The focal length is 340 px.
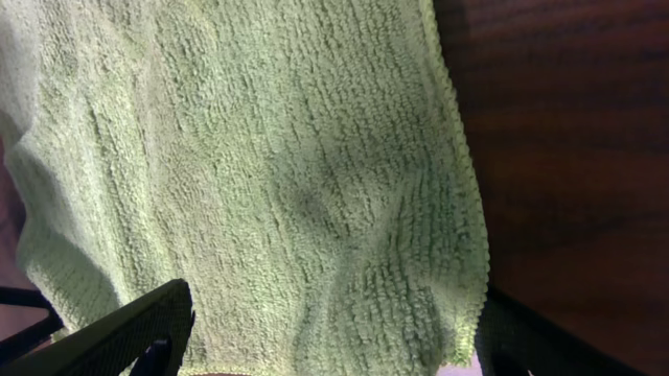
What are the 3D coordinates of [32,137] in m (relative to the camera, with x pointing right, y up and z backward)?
(-0.186, 0.031, -0.209)

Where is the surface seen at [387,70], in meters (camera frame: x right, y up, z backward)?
(0.016, 0.032, -0.094)

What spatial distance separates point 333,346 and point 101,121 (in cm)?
15.7

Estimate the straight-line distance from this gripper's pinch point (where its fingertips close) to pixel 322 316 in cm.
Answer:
2.5

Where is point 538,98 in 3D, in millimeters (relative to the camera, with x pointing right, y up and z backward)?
(49, 21, -80)

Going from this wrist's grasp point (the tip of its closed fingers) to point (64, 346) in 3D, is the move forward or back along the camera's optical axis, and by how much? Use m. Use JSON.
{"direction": "back", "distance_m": 0.036}

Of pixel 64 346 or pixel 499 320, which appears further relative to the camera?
pixel 499 320

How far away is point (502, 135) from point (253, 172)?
8.3 centimetres

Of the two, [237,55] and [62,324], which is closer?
[237,55]

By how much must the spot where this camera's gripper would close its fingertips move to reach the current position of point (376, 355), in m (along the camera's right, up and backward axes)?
(0.014, -0.016, -0.007)

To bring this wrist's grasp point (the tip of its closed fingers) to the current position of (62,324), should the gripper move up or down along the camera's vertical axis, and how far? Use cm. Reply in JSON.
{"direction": "down", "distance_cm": 5.1}

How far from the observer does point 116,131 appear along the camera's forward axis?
16.7cm

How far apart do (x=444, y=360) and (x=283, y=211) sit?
69 mm

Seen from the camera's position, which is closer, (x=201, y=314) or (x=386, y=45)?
(x=386, y=45)

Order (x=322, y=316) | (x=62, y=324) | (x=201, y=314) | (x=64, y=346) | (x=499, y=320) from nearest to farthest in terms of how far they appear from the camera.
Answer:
(x=64, y=346) < (x=499, y=320) < (x=322, y=316) < (x=201, y=314) < (x=62, y=324)

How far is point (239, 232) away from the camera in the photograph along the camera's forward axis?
0.442 ft

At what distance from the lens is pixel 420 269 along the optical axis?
0.092m

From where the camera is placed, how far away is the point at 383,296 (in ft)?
0.322

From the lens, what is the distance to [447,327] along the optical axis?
0.091 meters

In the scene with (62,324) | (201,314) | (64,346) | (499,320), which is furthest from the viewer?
(62,324)

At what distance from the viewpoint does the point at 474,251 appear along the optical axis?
0.287ft

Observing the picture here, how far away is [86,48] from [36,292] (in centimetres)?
16.0

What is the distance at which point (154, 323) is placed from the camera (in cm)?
7.7

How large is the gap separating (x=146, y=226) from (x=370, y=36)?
13.8 cm

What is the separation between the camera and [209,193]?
0.140 meters

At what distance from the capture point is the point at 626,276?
0.076 metres

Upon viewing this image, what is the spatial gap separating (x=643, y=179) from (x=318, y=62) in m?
0.086
